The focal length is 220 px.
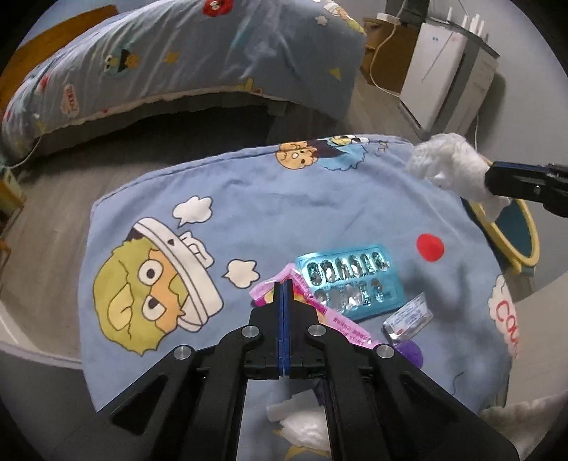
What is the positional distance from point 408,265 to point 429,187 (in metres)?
0.134

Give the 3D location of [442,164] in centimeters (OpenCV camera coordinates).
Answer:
(10.2, -4.5, 10.9)

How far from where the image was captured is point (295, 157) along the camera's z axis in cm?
26.6

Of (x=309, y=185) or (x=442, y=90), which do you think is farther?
(x=442, y=90)

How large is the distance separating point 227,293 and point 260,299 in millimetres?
36

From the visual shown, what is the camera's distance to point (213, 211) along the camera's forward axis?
22.1 cm

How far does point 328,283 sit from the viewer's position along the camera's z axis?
18.1 cm

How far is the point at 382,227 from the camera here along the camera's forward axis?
224 mm

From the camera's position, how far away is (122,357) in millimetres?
133

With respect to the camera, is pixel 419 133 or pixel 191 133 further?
pixel 419 133

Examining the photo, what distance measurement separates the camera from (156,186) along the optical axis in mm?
230

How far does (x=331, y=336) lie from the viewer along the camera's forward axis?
0.075 meters

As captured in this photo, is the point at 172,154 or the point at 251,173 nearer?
the point at 251,173

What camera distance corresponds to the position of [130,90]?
409 millimetres

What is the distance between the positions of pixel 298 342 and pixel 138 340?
0.160 meters

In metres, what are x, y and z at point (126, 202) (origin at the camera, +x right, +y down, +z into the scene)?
(-0.191, -0.039, 0.213)

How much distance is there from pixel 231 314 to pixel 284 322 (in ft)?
0.319
